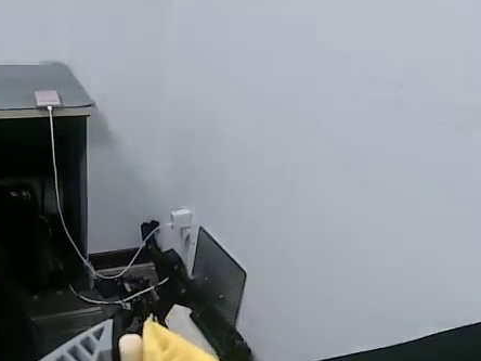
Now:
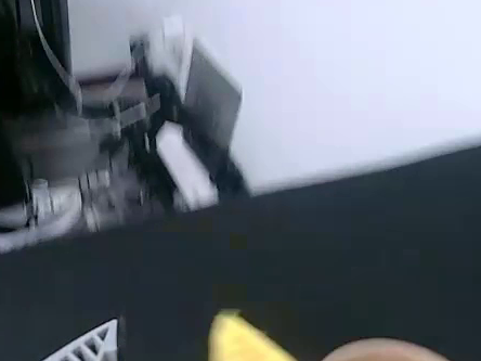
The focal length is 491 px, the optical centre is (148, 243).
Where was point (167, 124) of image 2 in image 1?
[176, 307]
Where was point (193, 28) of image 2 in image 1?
[199, 221]
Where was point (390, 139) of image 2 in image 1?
[391, 325]
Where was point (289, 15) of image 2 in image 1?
[285, 213]
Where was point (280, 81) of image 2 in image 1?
[280, 269]
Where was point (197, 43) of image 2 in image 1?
[203, 233]
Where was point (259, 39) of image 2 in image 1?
[259, 232]
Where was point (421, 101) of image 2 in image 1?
[415, 291]
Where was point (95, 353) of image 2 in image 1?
on the gripper
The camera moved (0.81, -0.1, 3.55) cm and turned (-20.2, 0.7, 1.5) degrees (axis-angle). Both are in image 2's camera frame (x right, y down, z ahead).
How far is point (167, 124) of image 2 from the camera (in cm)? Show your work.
Same point in image 1: (176, 307)
Lens distortion: small
With the camera's turn undone = (176, 307) rotated by (20.2, -0.7, -1.5) degrees = (170, 131)
Parallax in y = 131 - 124 = 7 px, too small to triangulate
Depth: about 163.2 cm
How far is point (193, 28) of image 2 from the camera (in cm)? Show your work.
Same point in image 1: (199, 221)
Lens distortion: small
With the camera's turn undone = (199, 221) rotated by (20.2, -0.7, -1.5) degrees = (194, 36)
Parallax in y = 36 - 28 = 8 px, too small to triangulate
Depth: about 141.8 cm
